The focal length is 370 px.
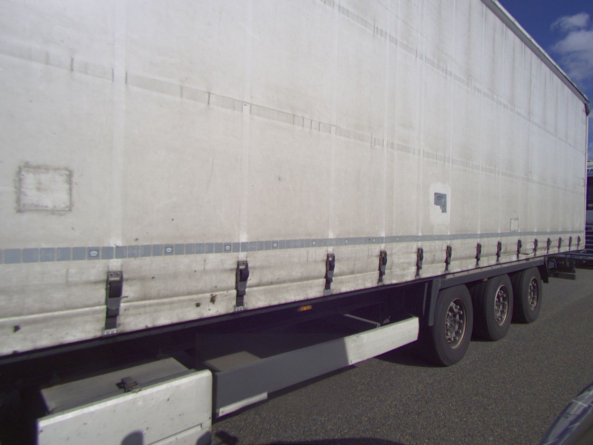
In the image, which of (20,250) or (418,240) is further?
(418,240)

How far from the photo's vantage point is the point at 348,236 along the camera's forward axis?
262 cm

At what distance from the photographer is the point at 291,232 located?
2163 mm

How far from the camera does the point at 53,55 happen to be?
1.39 m

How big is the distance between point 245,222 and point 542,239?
214 inches

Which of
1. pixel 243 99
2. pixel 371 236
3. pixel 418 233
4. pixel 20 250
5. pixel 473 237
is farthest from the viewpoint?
pixel 473 237

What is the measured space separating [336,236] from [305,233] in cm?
31

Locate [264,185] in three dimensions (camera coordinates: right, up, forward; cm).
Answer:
(-17, 19, 199)

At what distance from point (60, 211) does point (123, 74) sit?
2.07 ft

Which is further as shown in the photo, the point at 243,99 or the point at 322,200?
the point at 322,200

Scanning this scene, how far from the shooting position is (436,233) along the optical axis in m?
3.40

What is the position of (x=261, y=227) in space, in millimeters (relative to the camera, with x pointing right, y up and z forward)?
(-189, -28, 2009)

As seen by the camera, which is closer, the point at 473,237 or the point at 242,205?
the point at 242,205

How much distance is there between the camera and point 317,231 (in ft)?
7.87

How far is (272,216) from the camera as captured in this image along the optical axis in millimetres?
2058

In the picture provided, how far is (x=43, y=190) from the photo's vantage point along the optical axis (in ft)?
4.64

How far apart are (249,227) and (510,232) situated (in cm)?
416

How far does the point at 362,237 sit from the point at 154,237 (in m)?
1.84

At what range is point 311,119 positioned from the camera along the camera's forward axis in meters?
2.29

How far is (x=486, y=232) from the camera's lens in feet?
13.9

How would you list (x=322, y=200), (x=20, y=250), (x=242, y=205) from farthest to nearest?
(x=322, y=200) > (x=242, y=205) > (x=20, y=250)

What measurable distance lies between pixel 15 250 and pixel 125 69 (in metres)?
0.84

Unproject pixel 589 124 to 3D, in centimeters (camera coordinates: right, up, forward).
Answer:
(594, 191, 757)
